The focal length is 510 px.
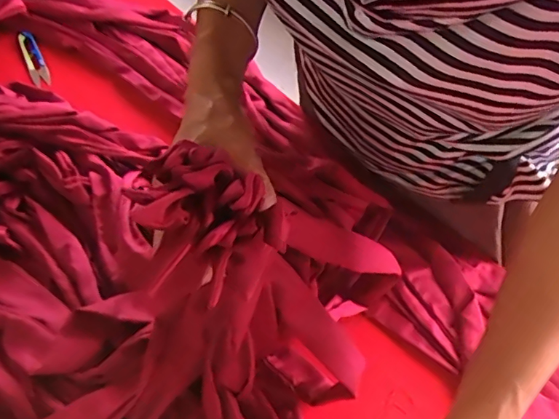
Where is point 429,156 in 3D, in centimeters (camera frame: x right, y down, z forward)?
(12.7, -4.5, 43.5)

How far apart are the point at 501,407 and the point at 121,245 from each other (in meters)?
0.345

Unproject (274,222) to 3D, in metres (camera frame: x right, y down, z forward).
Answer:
(-0.004, 0.009, 0.376)

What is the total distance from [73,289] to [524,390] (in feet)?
1.239

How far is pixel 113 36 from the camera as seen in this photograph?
71.5 centimetres

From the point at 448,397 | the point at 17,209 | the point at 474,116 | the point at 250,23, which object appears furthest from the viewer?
the point at 17,209

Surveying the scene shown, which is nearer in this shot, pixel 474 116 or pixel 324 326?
pixel 474 116

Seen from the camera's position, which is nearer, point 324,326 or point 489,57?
point 489,57

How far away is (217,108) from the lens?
353mm

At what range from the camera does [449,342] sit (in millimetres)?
492

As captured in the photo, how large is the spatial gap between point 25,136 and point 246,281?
33.1 centimetres

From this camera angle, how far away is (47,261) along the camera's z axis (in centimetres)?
48.5

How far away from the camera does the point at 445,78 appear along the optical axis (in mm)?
275

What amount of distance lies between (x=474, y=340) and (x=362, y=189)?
17.8cm

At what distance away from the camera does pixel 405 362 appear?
48.5 cm

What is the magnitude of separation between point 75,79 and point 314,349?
511 mm

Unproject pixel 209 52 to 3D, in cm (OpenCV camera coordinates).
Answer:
(-5.1, -11.6, 37.8)

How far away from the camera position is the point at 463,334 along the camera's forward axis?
1.609 ft

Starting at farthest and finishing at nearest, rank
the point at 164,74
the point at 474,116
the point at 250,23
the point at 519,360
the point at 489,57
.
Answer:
the point at 164,74, the point at 250,23, the point at 519,360, the point at 474,116, the point at 489,57

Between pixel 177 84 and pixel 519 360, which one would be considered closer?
pixel 519 360

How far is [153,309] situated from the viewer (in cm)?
43.8

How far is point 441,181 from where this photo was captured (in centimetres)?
46.8
